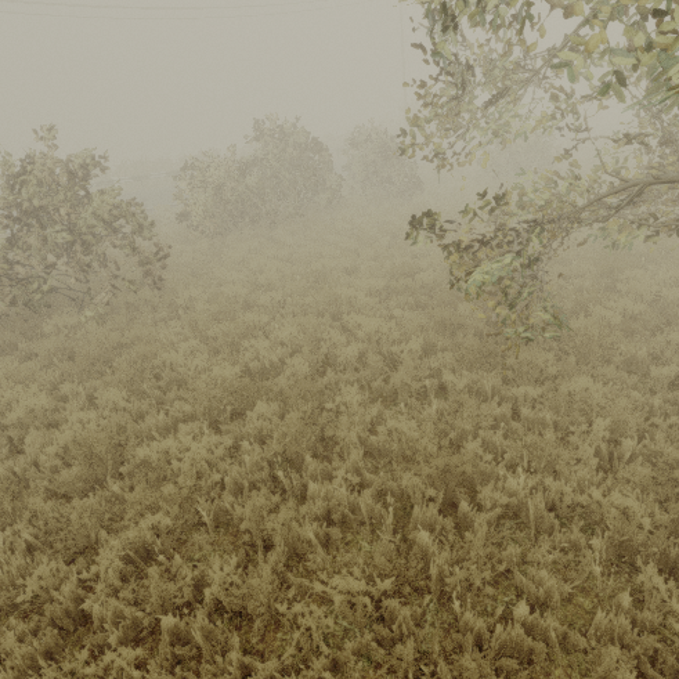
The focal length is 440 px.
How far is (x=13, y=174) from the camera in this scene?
9868 millimetres

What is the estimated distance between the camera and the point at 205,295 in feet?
31.1

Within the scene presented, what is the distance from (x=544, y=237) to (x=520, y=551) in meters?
3.92

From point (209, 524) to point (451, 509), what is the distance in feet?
8.18

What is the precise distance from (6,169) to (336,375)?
25.9ft

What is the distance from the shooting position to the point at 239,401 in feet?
19.7

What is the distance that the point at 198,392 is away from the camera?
20.3ft

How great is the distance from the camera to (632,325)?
7.16 meters

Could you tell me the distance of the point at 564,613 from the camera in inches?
143

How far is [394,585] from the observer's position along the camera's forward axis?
12.0 feet

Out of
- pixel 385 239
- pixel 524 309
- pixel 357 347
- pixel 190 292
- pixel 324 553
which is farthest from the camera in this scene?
pixel 385 239

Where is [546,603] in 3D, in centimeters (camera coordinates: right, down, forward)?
(174, 221, 371)

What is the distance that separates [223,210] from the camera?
1491 centimetres

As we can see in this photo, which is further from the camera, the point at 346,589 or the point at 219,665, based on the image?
the point at 346,589

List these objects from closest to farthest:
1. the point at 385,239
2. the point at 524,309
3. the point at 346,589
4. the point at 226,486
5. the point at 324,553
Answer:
1. the point at 346,589
2. the point at 324,553
3. the point at 226,486
4. the point at 524,309
5. the point at 385,239

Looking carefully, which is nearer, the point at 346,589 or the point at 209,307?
the point at 346,589

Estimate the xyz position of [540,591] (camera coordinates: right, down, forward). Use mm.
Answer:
(1642, 2055, 3618)

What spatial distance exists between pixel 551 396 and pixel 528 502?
1914mm

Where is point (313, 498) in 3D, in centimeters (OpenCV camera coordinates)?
(-27, 166, 467)

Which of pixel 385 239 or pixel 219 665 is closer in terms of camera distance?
pixel 219 665

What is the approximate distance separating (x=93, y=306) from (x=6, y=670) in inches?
287

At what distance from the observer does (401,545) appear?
4.21m
